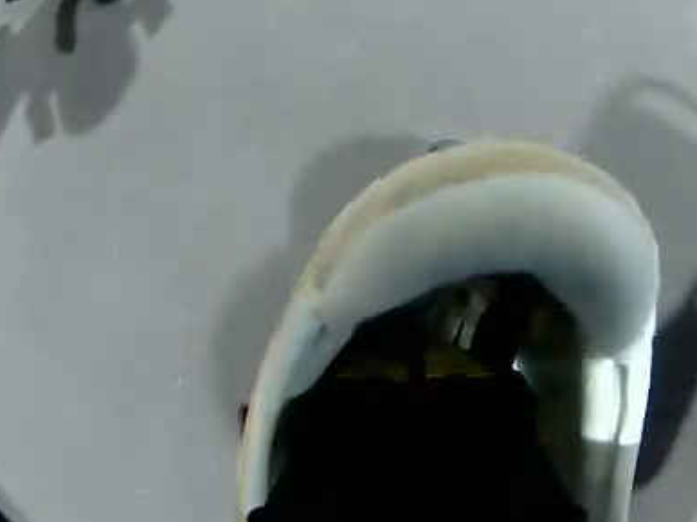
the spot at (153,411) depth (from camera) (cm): 16
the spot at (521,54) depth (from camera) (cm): 15
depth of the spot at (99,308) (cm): 17
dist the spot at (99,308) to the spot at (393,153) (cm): 17
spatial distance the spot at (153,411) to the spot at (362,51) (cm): 20
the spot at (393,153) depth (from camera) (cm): 15
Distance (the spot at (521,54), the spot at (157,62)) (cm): 20
